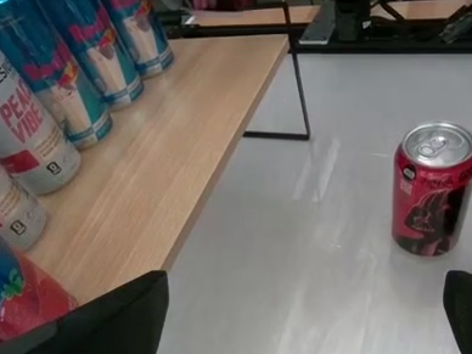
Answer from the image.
(1) Interpolating halfway from the red cola can at pixel <437, 155> toward the blue can at pixel <12, 20>, is the new point to the left or right of where you started?
Solution: left
(2) If a sheet were pulled sideways across the picture so it covered the blue can at pixel <12, 20> before the red cola can at pixel <437, 155>, which side would it come from, left or right?
Solution: left
